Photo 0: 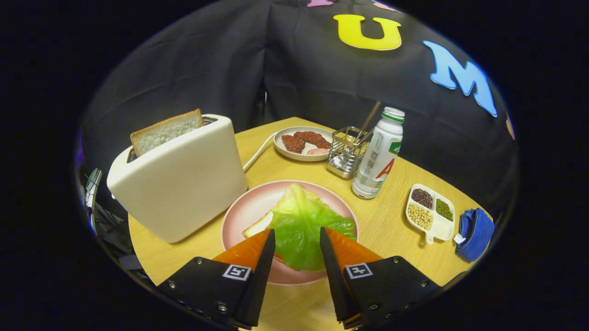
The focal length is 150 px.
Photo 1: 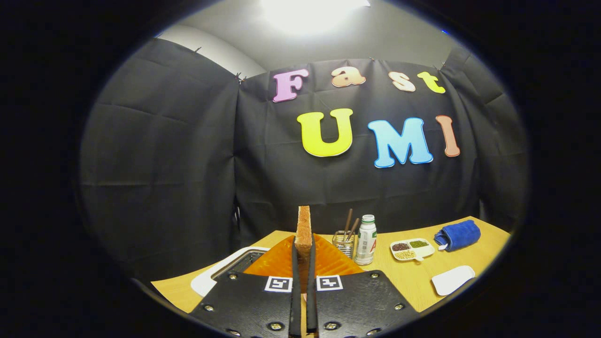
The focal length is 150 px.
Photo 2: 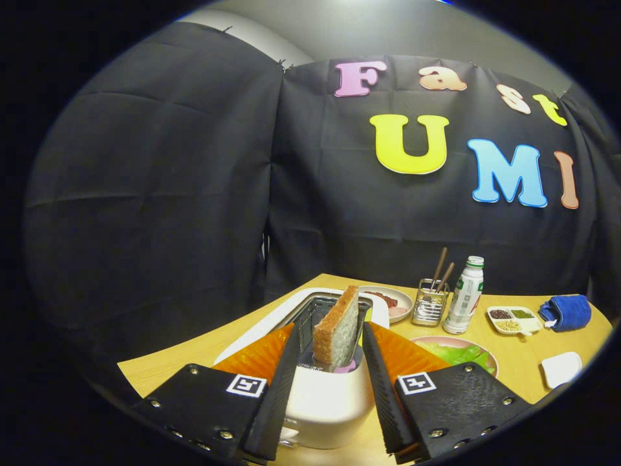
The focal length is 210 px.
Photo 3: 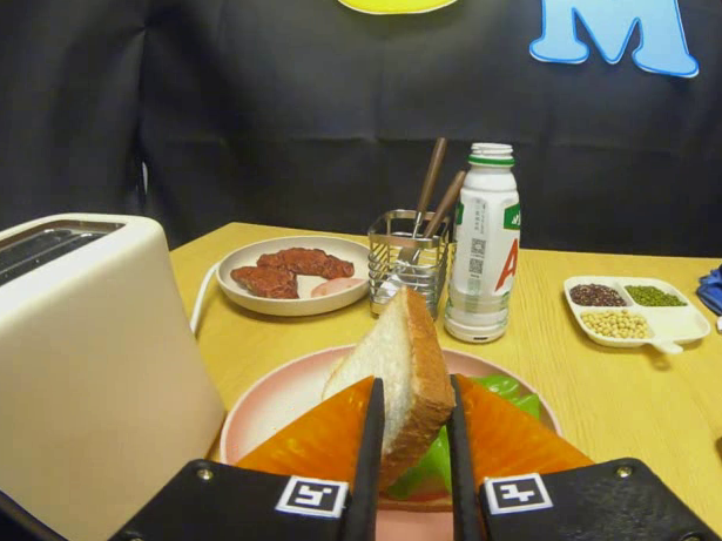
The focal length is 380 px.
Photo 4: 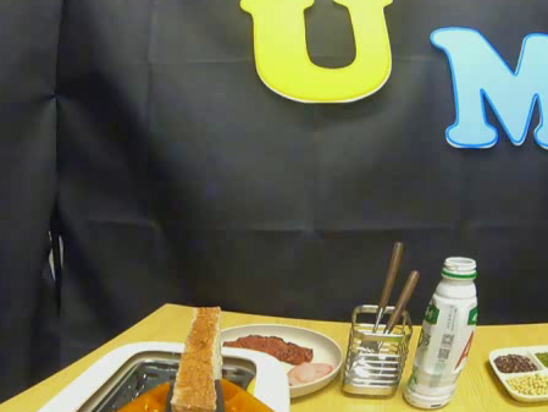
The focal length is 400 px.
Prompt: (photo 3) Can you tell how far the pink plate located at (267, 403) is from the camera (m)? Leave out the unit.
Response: 0.242

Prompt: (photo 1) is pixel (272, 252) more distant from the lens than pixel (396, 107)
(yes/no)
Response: No.

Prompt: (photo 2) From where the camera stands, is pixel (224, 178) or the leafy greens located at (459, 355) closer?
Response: leafy greens located at (459, 355)

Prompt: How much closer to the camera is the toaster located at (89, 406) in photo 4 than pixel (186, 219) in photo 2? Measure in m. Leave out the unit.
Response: 0.478

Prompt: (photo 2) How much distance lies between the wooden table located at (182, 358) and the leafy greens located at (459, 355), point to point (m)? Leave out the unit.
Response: 0.507

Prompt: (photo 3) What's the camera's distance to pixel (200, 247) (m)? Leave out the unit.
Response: 0.610

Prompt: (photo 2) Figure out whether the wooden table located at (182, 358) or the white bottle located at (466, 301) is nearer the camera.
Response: wooden table

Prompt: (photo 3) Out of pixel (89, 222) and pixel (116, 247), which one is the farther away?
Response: pixel (89, 222)

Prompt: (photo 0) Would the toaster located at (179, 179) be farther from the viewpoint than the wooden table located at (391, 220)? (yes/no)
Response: No.

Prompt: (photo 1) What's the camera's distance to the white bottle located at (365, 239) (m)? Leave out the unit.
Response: 0.398

